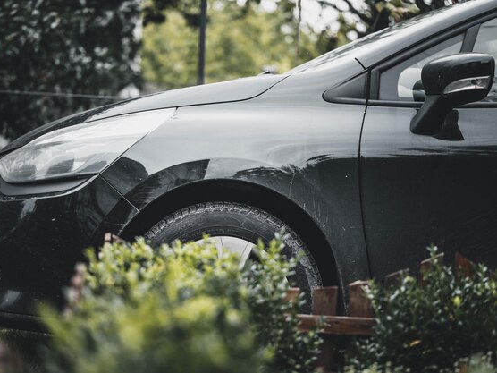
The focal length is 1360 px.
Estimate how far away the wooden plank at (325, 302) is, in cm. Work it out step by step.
Edges: (325, 286), (325, 315)
Physical size: about 8.3 cm
Size in pixels = 315 - 286 = 29 px
Distance from the camera = focal length * physical size / size in pixels = 1360 * 8.3 / 29 = 389.2 cm
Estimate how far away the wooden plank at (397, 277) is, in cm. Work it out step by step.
Edges: (384, 284), (408, 274)
Physical size: about 7.7 cm
Size in pixels = sqrt((408 - 384)^2 + (284 - 274)^2) = 26 px
Distance from the camera = focal length * physical size / size in pixels = 1360 * 7.7 / 26 = 402.8 cm
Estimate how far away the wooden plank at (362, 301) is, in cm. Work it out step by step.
Edges: (360, 280), (361, 317)
Physical size: about 10.9 cm
Size in pixels = sqrt((361 - 360)^2 + (317 - 280)^2) = 37 px
Distance from the camera = focal length * physical size / size in pixels = 1360 * 10.9 / 37 = 400.6 cm
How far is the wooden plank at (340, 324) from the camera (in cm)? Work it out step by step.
Edges: (299, 323), (373, 326)
Physical size: about 21.6 cm
Size in pixels = sqrt((373 - 299)^2 + (326 - 323)^2) = 74 px
Distance from the camera = focal length * physical size / size in pixels = 1360 * 21.6 / 74 = 397.0 cm
